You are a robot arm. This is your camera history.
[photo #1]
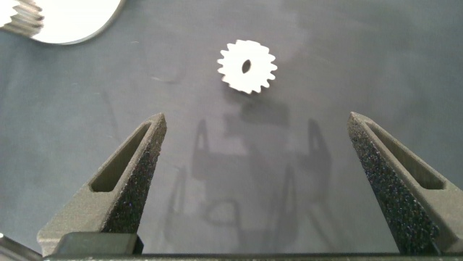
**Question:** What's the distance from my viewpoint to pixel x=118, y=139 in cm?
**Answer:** 24.0 cm

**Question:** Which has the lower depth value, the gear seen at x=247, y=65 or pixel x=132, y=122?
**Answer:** the gear seen at x=247, y=65

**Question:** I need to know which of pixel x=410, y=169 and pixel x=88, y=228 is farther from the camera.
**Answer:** pixel x=410, y=169

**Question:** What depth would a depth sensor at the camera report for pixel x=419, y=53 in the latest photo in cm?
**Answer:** 20.6 cm

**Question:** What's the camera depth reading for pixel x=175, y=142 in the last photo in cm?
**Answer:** 23.4 cm

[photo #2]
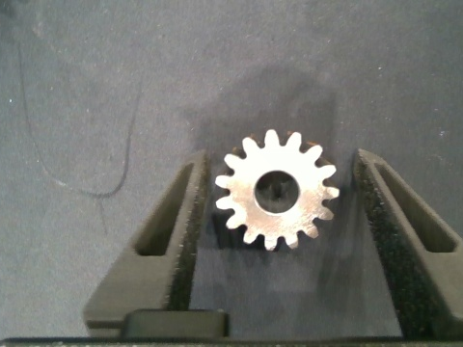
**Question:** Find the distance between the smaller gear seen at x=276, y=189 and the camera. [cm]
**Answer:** 12.4 cm

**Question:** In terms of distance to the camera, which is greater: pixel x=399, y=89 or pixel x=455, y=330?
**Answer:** pixel x=399, y=89

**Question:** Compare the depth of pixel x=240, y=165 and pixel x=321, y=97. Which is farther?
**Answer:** pixel x=321, y=97

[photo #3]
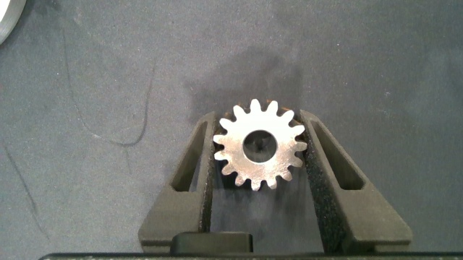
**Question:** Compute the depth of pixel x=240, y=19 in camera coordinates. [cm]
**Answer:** 11.8 cm

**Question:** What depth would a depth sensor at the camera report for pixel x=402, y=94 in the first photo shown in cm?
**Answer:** 21.0 cm

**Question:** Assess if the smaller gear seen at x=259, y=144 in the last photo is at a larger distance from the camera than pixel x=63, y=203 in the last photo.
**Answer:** no

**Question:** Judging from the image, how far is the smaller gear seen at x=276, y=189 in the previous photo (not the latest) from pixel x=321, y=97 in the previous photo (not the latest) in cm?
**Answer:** 4.1 cm

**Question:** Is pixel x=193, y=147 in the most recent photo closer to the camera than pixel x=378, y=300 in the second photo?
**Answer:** yes

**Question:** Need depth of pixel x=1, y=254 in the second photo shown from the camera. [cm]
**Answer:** 14.8 cm

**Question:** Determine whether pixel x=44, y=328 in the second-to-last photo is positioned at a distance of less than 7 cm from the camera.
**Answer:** no

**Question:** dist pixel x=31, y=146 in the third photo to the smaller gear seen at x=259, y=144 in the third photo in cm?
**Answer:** 13.2 cm

